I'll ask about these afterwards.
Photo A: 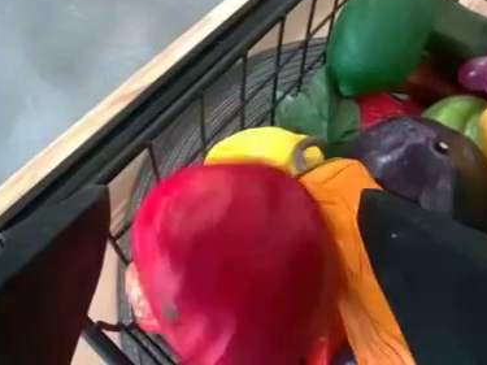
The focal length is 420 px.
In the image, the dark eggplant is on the right.
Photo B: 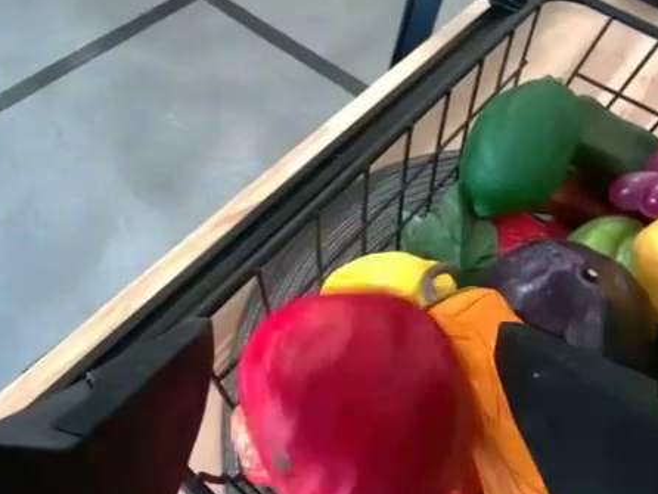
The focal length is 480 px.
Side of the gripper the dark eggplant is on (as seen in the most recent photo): right
